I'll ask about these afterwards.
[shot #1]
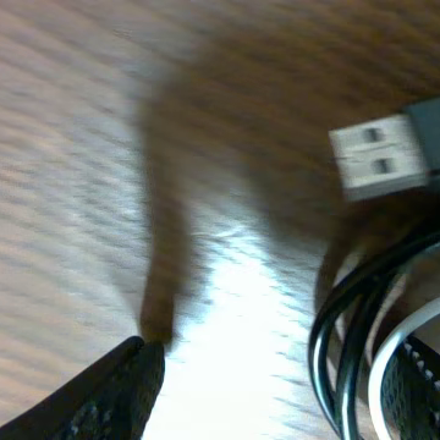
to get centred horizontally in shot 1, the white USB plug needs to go left.
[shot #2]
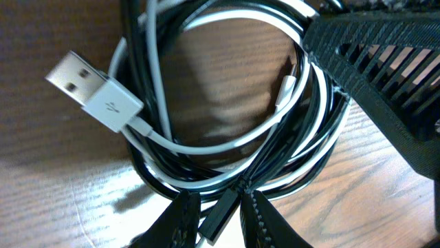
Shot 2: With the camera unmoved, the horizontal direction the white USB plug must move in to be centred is right.
